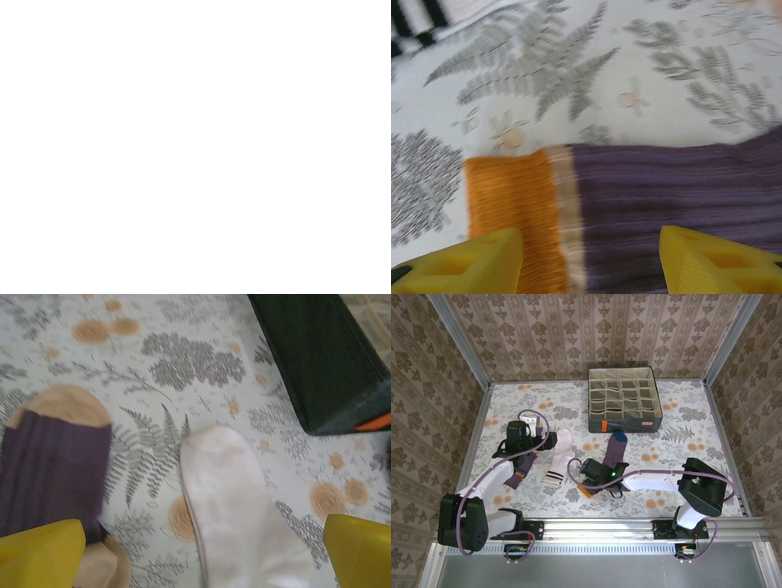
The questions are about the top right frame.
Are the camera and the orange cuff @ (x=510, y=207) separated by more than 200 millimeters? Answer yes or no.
No

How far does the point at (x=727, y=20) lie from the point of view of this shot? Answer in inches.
5.4 inches from the camera.

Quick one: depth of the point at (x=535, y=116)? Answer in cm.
Close to 13.4 centimeters.

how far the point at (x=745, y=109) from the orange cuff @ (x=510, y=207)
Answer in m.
Around 0.139 meters.

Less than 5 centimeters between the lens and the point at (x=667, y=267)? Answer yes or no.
No

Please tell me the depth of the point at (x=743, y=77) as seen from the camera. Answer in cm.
It's roughly 13.6 centimeters from the lens.

